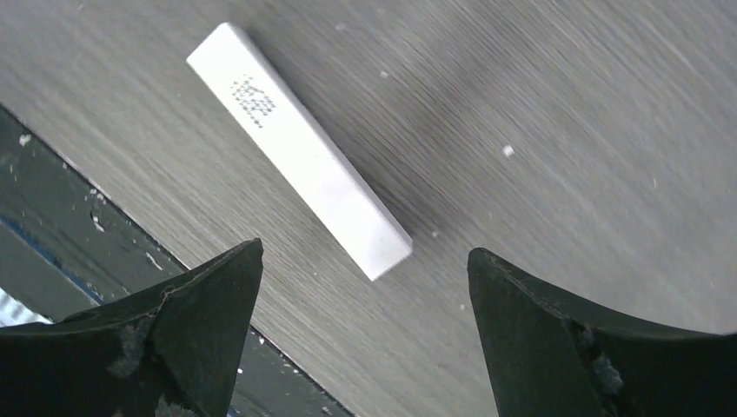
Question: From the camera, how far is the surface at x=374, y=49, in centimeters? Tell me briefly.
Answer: The surface at x=374, y=49 appears at a camera distance of 20.5 cm.

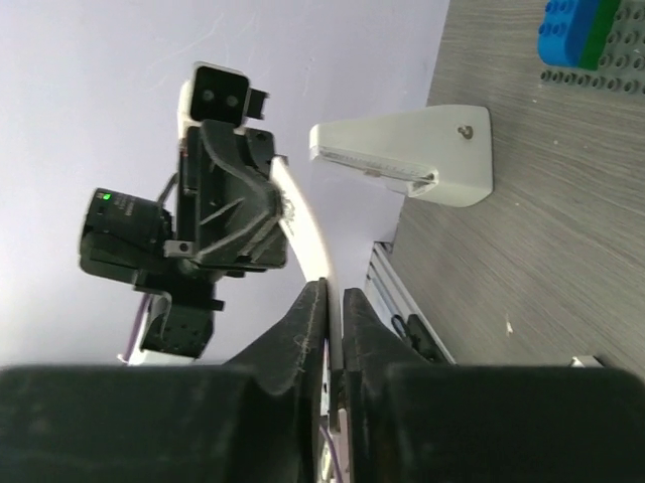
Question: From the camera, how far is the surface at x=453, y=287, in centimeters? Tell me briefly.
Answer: The surface at x=453, y=287 appears at a camera distance of 54.9 cm.

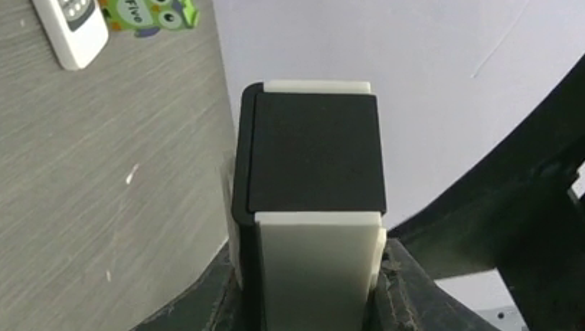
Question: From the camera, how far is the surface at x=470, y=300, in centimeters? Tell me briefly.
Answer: The surface at x=470, y=300 appears at a camera distance of 87.6 cm.

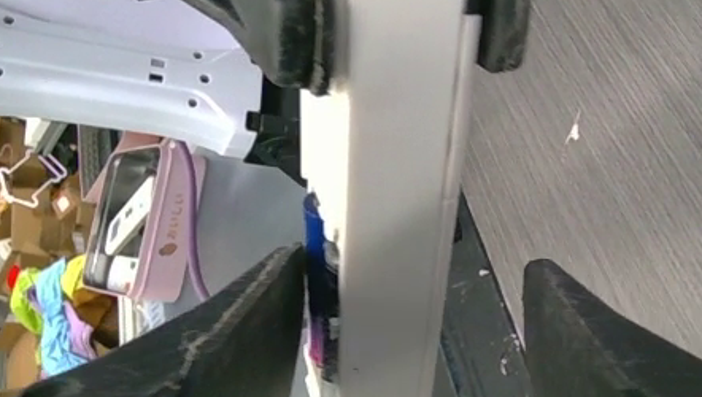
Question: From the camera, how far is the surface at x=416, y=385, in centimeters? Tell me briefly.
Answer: The surface at x=416, y=385 appears at a camera distance of 12.8 cm.

